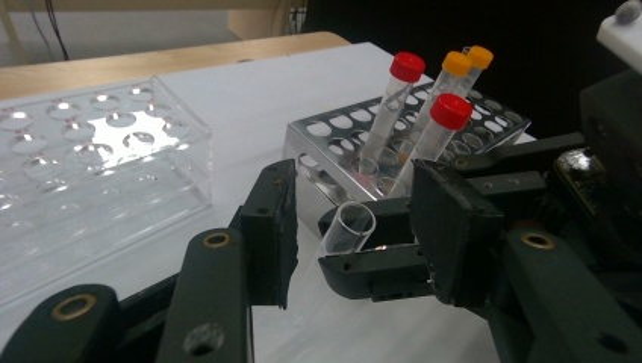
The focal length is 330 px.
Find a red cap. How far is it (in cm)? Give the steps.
Position in the image: (409, 65)
Edges: (394, 60), (420, 73)
Size in the image = √((420 − 394)² + (73 − 60)²) = 29 px
True size ≈ 1.9 cm
Depth = focal length × true size ÷ size in the image = 330 × 1.9 ÷ 29 = 21.6 cm
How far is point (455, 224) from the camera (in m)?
0.075
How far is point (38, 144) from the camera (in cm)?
18.1
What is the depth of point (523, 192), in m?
0.135
